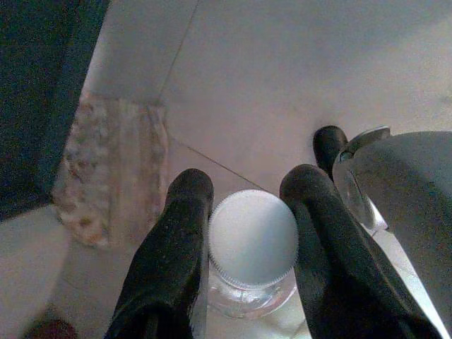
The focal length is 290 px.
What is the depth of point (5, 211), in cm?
64.2
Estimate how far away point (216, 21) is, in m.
0.585
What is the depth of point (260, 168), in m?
0.632
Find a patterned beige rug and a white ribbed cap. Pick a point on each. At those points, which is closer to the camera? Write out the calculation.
Patterned beige rug: at (110, 188), depth: about 72.8 cm
White ribbed cap: at (253, 234), depth: about 7.9 cm
Compare the depths: 7.9 < 72.8
Answer: white ribbed cap
